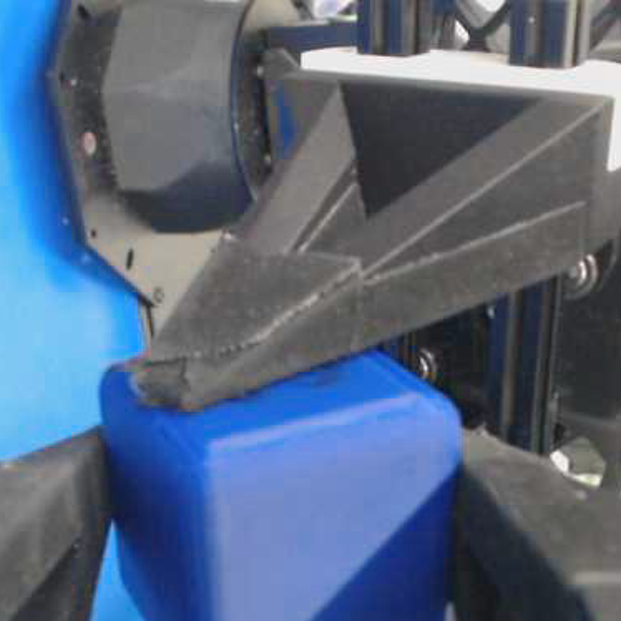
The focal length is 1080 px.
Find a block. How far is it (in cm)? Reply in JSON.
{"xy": [286, 547], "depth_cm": 13.5}
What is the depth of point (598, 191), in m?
0.17
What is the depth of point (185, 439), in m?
0.13
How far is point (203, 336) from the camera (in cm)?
14.3
